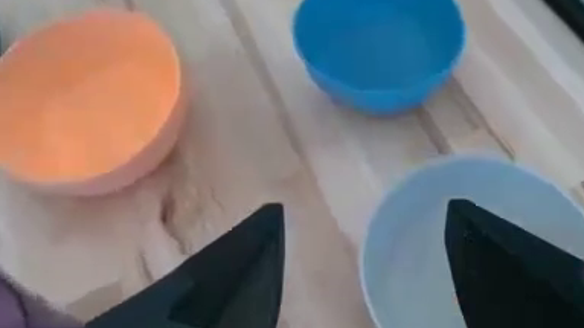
How far to the side of the end effector does the grey-beige bowl seen at (415, 269) lie?
=> Right: 2.3 inches
How far forward along the gripper's axis does the grey-beige bowl seen at (415, 269) sit relative to the gripper's fingertips?
=> 9.4 inches
In the eye-in-hand camera, how far vertically is the grey-beige bowl seen at (415, 269) from the gripper's approach line?
=> Down: 7.1 inches
